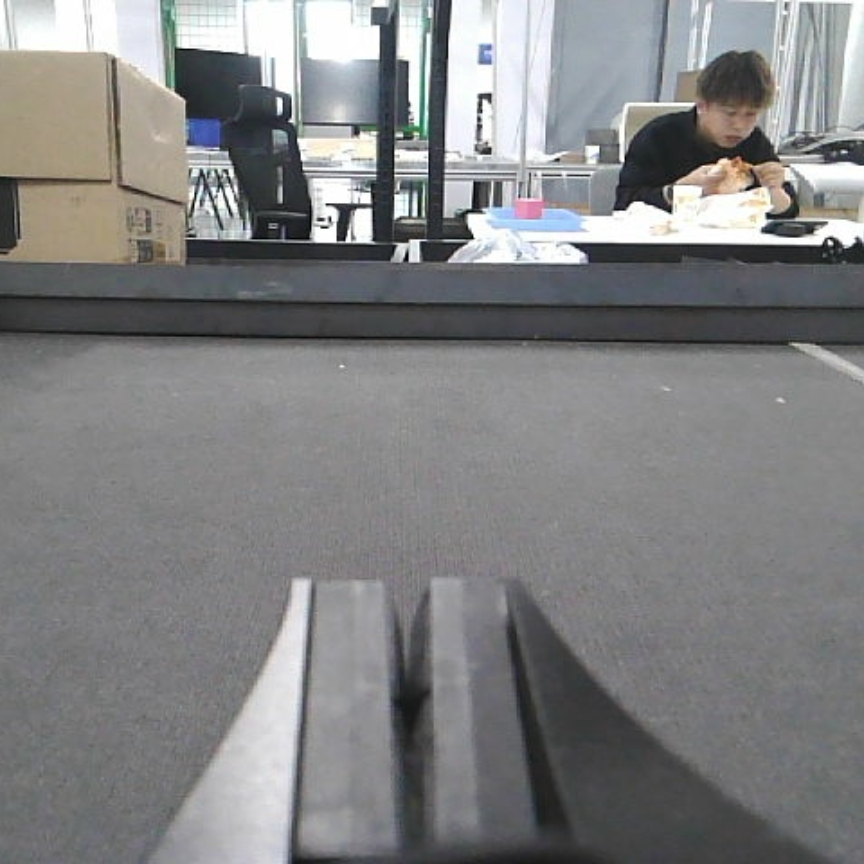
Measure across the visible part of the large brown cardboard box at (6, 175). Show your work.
Real span: about 20.7 cm
Endpoints: (5, 257), (9, 51)
Span in pixels = sqrt((9 - 5)^2 + (257 - 51)^2) = 206 px
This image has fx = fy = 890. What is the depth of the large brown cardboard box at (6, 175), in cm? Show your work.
Distance = focal length * real span / span in pixels = 890 * 20.7 / 206 = 89.4 cm
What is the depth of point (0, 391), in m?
0.761
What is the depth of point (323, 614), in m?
0.103
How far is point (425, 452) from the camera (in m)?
0.640
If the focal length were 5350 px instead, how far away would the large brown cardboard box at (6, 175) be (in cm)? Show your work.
Distance = focal length * real span / span in pixels = 5350 * 20.7 / 206 = 537.6 cm
